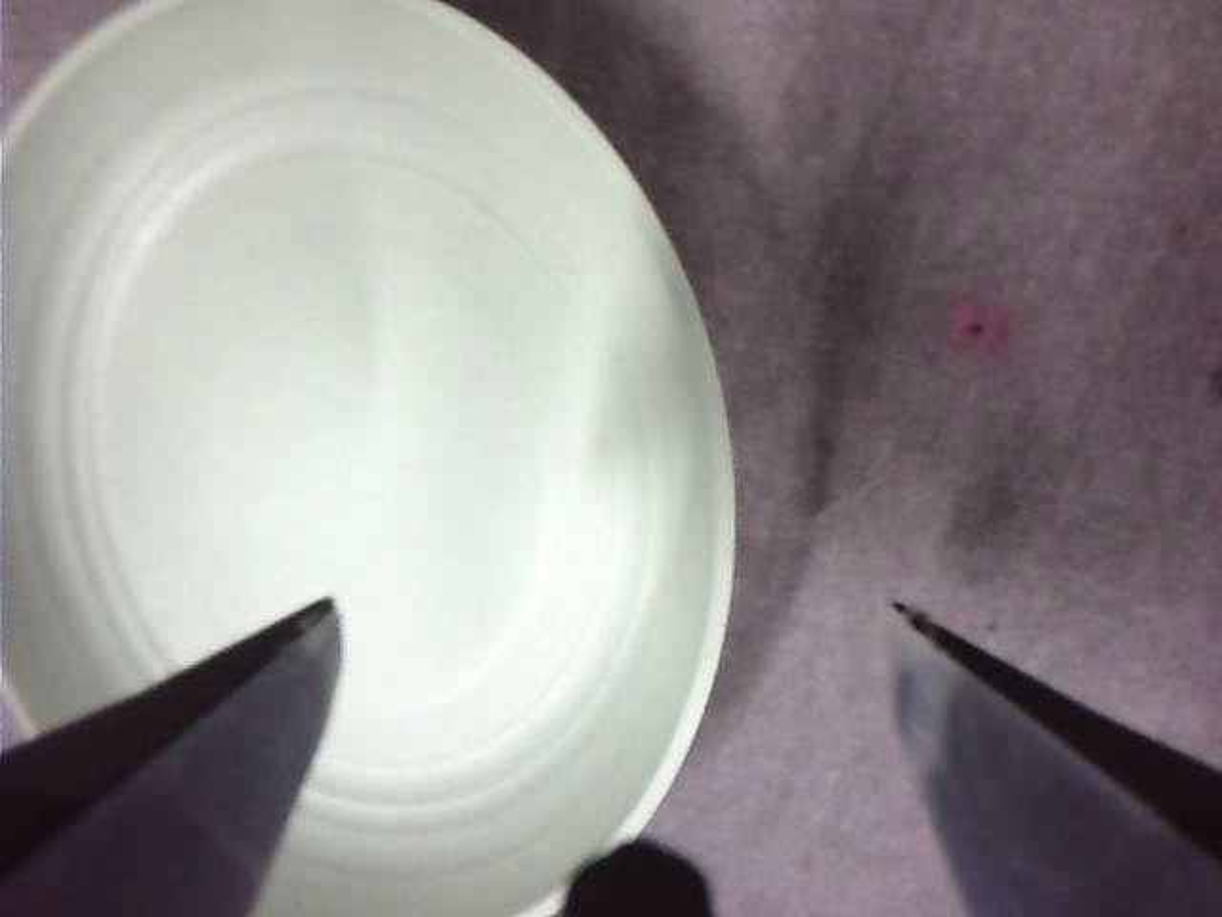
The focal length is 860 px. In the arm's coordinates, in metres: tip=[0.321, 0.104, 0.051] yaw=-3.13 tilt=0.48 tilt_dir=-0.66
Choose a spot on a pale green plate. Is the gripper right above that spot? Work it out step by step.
Pale green plate: at (363, 383)
Spot straight below the gripper: (681, 585)
Error right in the image ≈ -0.079 m
Error up in the image ≈ 0.036 m
Image right, in the arm's axes = (cos(yaw), sin(yaw)) = (cos(-3.13), sin(-3.13)) = (-1.000, -0.012)
Image up, in the arm's axes = (-sin(yaw), cos(yaw)) = (0.012, -1.000)
Move = error right * image right + error up * image up = -0.079 * (-1.000, -0.012) + 0.036 * (0.012, -1.000) = (0.079, -0.035) m
Target = tip + move = (0.321, 0.104) + (0.079, -0.035) = (0.400, 0.069) m
Length of the move = sqrt(0.079^2 + (-0.035)^2) = 0.086 m
Lined up (within 0.02 m)? 0.086 >= 0.02, so no
